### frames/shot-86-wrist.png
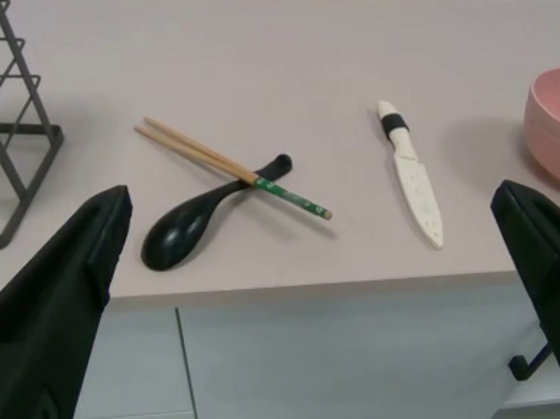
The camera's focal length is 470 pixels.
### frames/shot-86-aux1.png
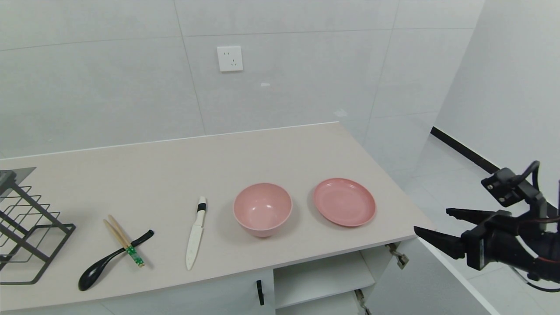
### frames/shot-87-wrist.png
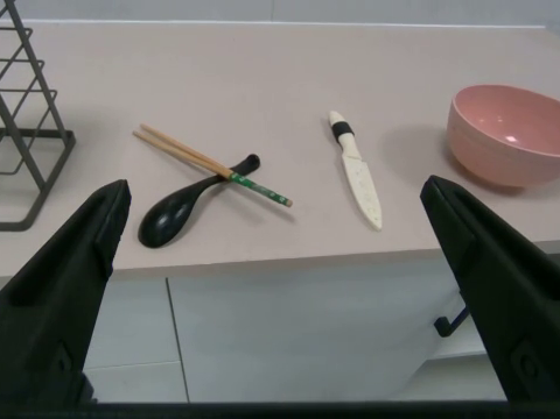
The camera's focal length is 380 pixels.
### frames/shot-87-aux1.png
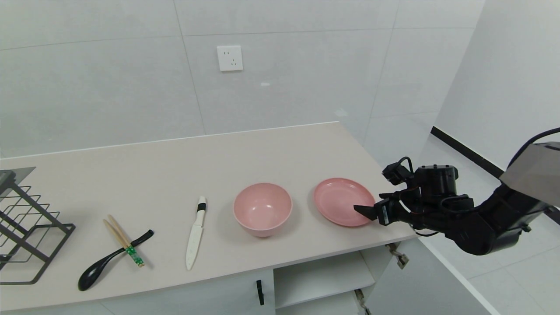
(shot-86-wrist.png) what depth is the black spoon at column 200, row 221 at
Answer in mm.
353 mm.
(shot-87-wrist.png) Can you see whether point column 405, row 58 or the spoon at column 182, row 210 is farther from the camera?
Farther: point column 405, row 58
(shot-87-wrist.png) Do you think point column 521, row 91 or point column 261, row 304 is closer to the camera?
Point column 261, row 304 is nearer the lens.
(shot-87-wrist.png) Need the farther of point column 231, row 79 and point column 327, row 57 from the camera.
Probably point column 327, row 57.
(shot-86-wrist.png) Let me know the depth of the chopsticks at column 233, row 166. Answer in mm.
403 mm.
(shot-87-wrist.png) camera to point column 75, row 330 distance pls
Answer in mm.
Around 84 mm.
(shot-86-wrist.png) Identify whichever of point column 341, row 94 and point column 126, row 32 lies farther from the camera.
Point column 126, row 32, by depth.
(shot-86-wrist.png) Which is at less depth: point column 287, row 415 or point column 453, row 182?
Going with point column 453, row 182.
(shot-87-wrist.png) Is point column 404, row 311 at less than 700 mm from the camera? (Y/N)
Y
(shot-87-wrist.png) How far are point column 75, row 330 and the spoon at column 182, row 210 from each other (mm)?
Straight line: 266 mm.
